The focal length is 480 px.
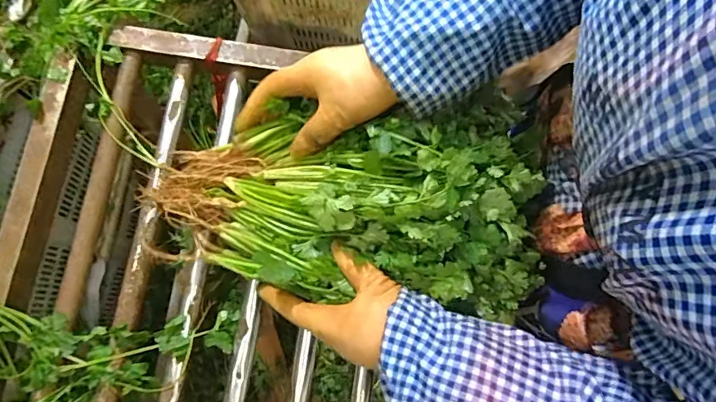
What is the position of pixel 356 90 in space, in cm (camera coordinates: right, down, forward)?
(-0.1, -9.1, 39.1)

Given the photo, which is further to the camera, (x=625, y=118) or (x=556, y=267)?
(x=556, y=267)

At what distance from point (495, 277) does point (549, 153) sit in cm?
13.4

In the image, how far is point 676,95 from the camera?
20.5cm

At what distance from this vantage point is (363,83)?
39.0 centimetres

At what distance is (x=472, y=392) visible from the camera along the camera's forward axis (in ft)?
1.086

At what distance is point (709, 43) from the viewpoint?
18.7 cm

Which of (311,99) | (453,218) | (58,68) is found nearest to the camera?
(453,218)

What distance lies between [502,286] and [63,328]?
416mm

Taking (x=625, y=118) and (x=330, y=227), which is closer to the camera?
(x=625, y=118)

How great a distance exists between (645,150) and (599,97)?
0.063m

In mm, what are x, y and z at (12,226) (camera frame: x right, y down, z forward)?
(-340, 25, 470)

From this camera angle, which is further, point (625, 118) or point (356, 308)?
point (356, 308)

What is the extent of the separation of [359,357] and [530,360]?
13.5 cm

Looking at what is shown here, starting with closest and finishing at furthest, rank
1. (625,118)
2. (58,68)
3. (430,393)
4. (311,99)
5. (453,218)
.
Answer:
(625,118) → (430,393) → (453,218) → (311,99) → (58,68)

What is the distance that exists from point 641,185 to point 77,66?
0.535 m

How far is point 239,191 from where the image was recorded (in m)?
0.438

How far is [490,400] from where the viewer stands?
0.324 metres

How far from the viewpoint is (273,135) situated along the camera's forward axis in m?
0.440

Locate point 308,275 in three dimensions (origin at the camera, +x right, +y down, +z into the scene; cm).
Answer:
(-4.2, 6.4, 41.0)

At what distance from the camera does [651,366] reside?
1.000 feet

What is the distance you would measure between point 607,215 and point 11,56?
724mm

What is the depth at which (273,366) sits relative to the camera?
44.49 inches
